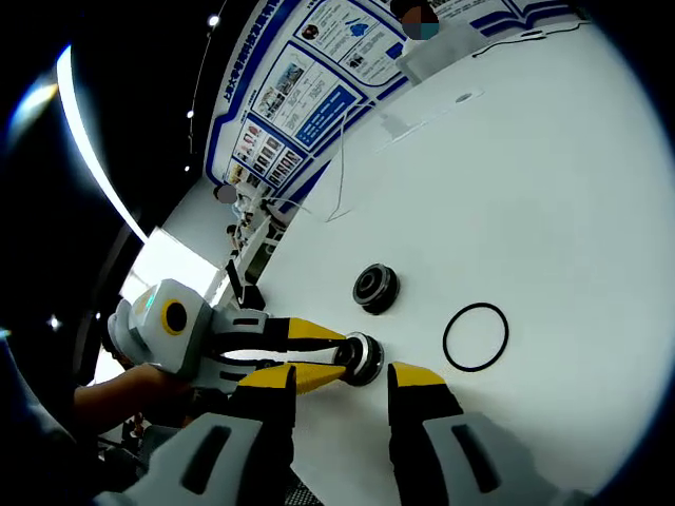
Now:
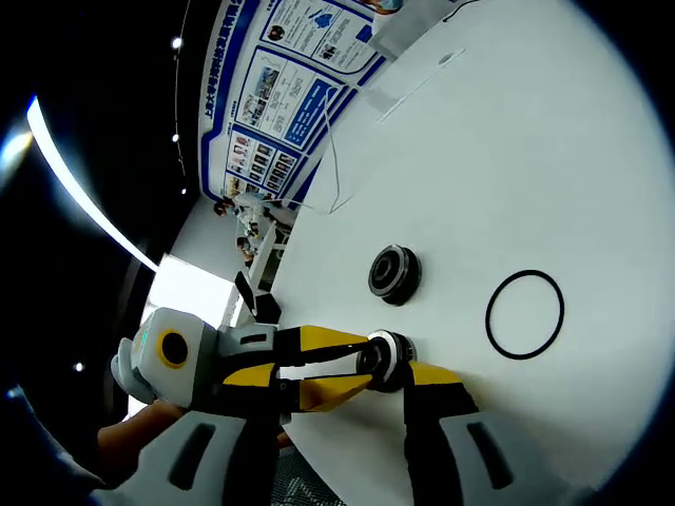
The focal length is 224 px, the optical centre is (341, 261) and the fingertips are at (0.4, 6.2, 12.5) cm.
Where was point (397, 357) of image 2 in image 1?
[367, 356]
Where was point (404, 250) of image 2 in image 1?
[387, 269]
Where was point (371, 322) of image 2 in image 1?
[350, 324]
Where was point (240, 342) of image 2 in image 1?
[233, 322]
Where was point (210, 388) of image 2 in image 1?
[199, 359]
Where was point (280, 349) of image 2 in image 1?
[268, 334]
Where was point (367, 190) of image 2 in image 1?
[365, 208]
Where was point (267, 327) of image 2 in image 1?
[259, 313]
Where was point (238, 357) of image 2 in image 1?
[230, 336]
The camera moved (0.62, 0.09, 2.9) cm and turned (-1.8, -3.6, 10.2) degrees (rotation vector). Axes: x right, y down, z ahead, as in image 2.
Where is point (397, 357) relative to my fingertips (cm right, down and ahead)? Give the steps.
Match in image 1: (367, 356)
Lens distortion: too large to triangulate
Depth: about 12.0 cm
Right of the camera: about 3.2 cm
Down from the camera: about 5.7 cm
Offset = (right, down, depth) - fingertips = (3.2, 5.7, 12.0) - (0.4, 6.2, 12.5) = (2.8, -0.5, -0.5) cm
Would the fingertips close on that exact spot? maybe
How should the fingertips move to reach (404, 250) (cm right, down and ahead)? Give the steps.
Match in image 1: (387, 269)
Lens distortion: small
Without the rotation = (387, 269) rotated by (1.8, 3.6, -10.2) degrees = (402, 252)
Shift in x = 402 - 404 = -2 px, too small to triangulate
Depth: about 15.8 cm
Right of the camera = (x - centre x) * depth / focal length = (404 - 341) * 15.8 / 224 = 4.4 cm
Down from the camera = (y - centre y) * depth / focal length = (250 - 261) * 15.8 / 224 = -0.8 cm
Offset = (right, down, depth) - fingertips = (4.4, -0.8, 15.8) - (0.4, 6.2, 12.5) = (4.0, -7.0, 3.3) cm
Would the fingertips close on that exact spot? no
